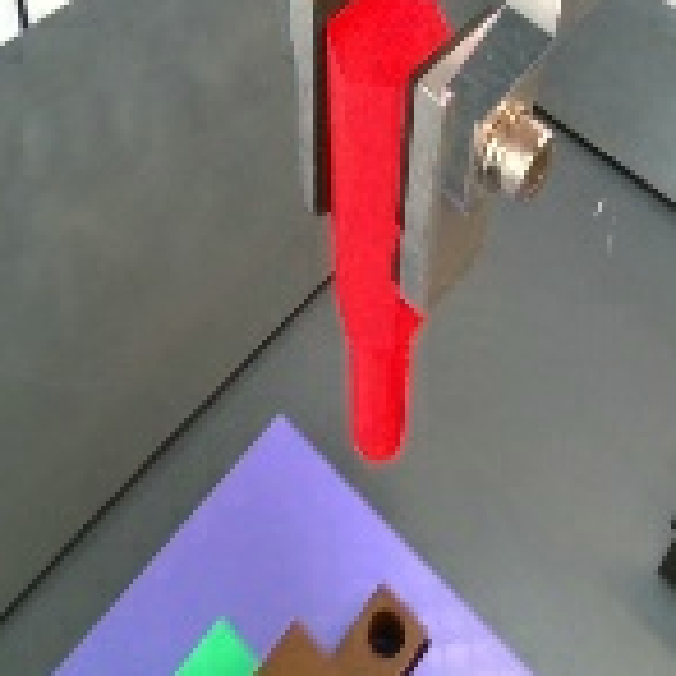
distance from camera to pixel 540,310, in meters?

approximately 0.539 m

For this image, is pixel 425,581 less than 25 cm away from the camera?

no

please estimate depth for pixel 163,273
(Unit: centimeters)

approximately 47.3 cm

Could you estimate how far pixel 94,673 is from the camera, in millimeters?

approximately 351 mm

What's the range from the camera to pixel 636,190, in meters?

approximately 0.604 m

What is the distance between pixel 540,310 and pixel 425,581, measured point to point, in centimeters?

approximately 22.4 cm

